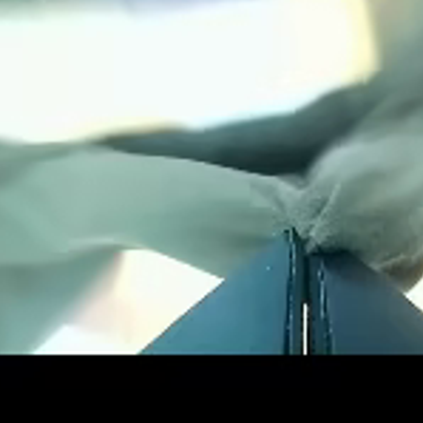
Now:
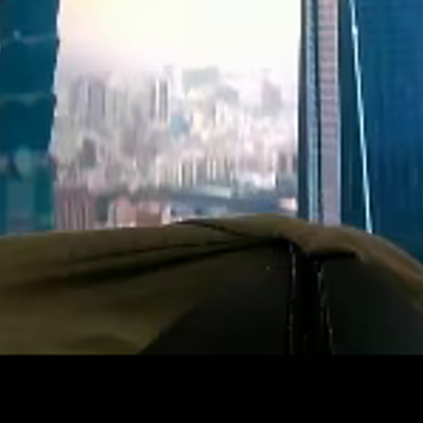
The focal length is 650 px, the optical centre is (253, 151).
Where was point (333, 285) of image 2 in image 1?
on the gripper
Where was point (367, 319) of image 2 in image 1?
on the gripper
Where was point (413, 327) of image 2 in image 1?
on the gripper
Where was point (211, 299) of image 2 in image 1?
on the gripper
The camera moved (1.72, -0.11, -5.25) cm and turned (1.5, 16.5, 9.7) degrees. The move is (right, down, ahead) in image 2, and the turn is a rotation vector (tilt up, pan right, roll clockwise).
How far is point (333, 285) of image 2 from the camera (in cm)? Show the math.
Match in image 1: it moves with the camera, so can't triangulate
Depth ≈ 12.9 cm
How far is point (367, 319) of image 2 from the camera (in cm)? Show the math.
Match in image 1: it moves with the camera, so can't triangulate
Depth ≈ 11.1 cm
